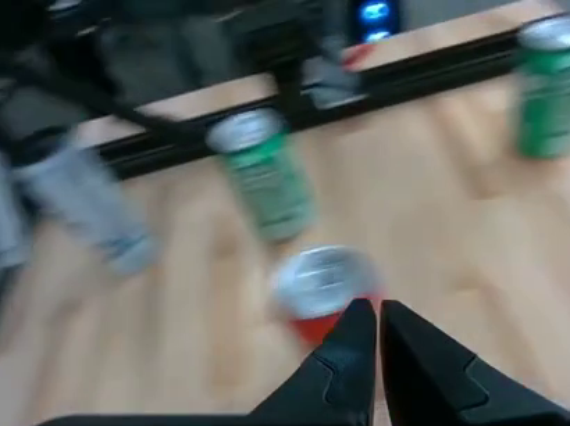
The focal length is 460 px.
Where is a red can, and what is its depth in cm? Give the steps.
Pixel: (321, 290)
Endpoints: (281, 318), (360, 254)
Apparent size = sqrt((360 - 281)^2 + (318 - 254)^2) = 102 px
Actual size: about 6.1 cm
Depth = focal length * actual size / apparent size = 460 * 6.1 / 102 = 27.5 cm
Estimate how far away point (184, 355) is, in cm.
40.6
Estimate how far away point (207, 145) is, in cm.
60.2
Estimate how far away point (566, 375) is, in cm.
32.7
